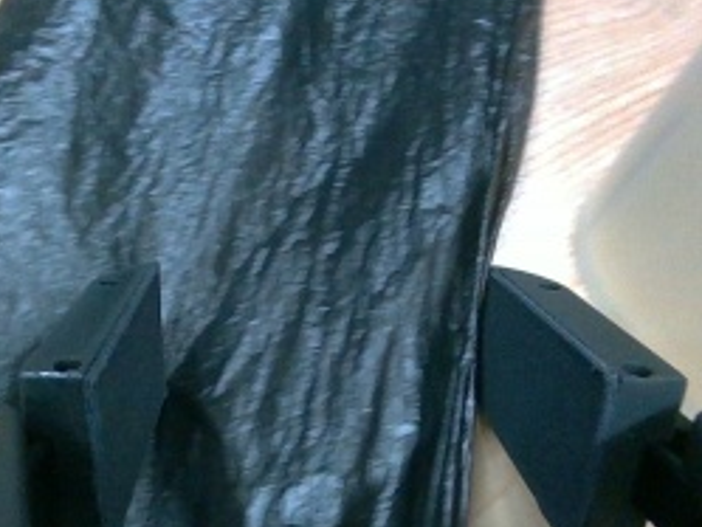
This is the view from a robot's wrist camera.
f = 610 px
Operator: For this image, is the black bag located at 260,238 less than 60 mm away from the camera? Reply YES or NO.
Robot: NO
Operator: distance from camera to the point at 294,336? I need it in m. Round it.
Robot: 0.10 m
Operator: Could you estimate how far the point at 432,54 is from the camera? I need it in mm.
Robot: 139 mm
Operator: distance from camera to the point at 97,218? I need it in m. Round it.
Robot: 0.11 m
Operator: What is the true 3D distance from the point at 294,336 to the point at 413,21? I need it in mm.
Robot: 84 mm
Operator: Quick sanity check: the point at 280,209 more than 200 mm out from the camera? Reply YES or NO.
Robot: NO
